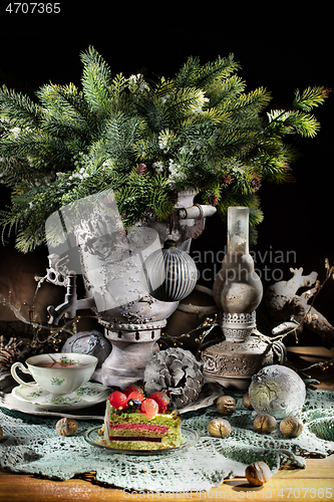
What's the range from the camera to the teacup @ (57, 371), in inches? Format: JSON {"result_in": 52}
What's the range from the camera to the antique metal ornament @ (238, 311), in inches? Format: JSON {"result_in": 58}
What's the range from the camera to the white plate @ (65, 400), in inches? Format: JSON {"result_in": 53}
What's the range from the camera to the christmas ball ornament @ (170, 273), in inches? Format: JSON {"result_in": 53}
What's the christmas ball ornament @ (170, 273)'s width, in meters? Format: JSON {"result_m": 0.08}
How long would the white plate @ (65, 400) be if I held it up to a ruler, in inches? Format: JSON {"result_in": 6}
